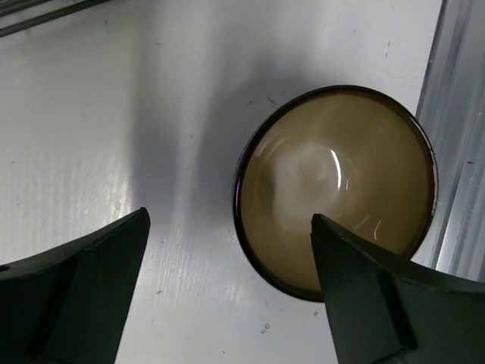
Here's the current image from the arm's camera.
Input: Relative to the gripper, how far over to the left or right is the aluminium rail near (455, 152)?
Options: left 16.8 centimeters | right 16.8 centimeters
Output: right 16.8 centimeters
